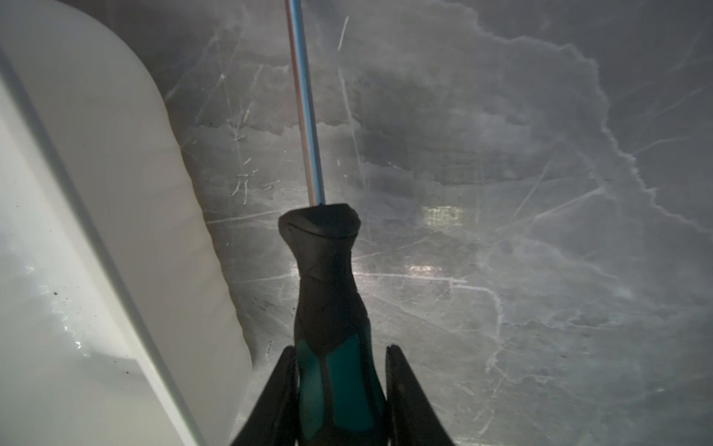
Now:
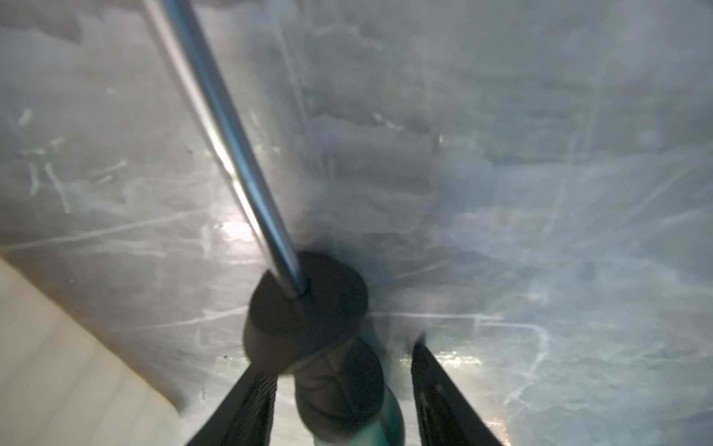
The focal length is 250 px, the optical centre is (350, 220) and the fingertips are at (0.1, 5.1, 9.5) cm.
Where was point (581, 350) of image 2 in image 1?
[525, 314]
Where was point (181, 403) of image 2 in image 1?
[254, 355]
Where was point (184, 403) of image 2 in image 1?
[256, 355]
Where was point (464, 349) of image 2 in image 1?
[447, 308]
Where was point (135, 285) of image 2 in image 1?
[259, 248]
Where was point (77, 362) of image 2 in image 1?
[221, 293]
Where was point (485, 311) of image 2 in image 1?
[454, 275]
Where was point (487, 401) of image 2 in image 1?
[472, 368]
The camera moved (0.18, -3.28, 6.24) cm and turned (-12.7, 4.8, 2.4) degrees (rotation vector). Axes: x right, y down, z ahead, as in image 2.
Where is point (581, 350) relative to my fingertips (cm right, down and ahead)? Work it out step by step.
In image 1: (525, 314)
Lens distortion: small
With the camera's turn undone = (525, 314) rotated by (12.7, -4.8, -2.4) degrees = (490, 245)
Shift in y = 245 - 350 = -105 px
Pixels from centre = 245 - 220 = 25 px
Depth = (focal length × move down - pixels from centre × move ahead) / shift = (250 × (-3.28) - 25 × 6.24) / (-105) = (-820 - 156) / (-105) = -976 / (-105) = 9.3 cm
Right of the camera ≈ 8.6 cm
Down from the camera ≈ 4.5 cm
From the fingertips = (right, down, depth) - fingertips = (8.6, 4.5, 9.3) - (0.1, 5.1, 9.5) = (8.5, -0.6, -0.2) cm
If I closed now, would that point be between the fingertips? no
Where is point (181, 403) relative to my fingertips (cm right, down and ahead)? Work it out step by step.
In image 1: (254, 355)
Lens distortion: small
With the camera's turn undone = (254, 355) rotated by (12.7, -4.8, -2.4) degrees = (243, 297)
Shift in y = 297 - 403 = -106 px
Pixels from centre = 297 - 220 = 77 px
Depth = (focal length × move down - pixels from centre × move ahead) / shift = (250 × (-3.28) - 77 × 6.24) / (-106) = (-820 - 480.48) / (-106) = -1300.48 / (-106) = 12.3 cm
Right of the camera ≈ -8.3 cm
Down from the camera ≈ 8.4 cm
From the fingertips = (right, down, depth) - fingertips = (-8.3, 8.4, 12.3) - (0.1, 5.1, 9.5) = (-8.4, 3.3, 2.8) cm
If I closed now, would that point be between the fingertips? no
